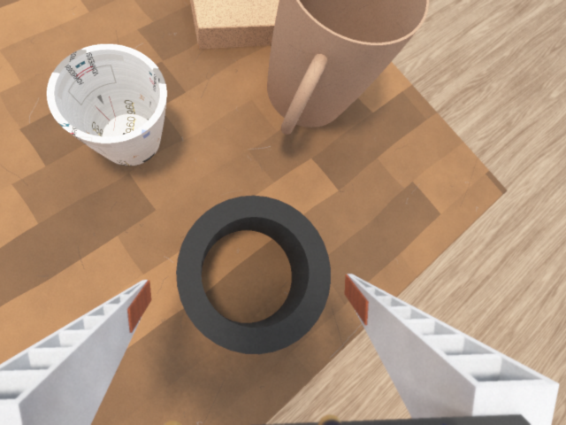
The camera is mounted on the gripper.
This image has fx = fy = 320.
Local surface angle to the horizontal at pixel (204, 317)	0 degrees
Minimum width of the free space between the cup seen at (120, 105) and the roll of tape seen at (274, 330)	67 millimeters
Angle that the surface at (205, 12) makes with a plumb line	90 degrees
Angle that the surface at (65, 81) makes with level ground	82 degrees
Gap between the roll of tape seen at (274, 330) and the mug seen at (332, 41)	56 millimeters
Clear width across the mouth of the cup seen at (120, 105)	68 millimeters
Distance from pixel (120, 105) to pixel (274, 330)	222 millimeters
